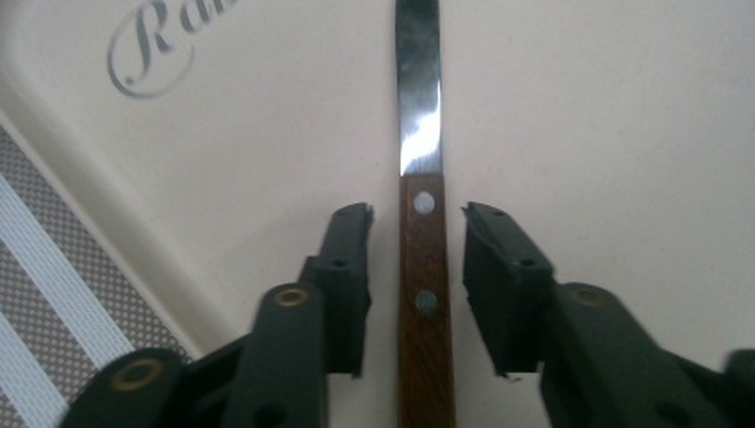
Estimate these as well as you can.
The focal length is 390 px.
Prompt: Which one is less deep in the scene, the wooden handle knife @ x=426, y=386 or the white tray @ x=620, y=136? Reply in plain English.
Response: The wooden handle knife is closest.

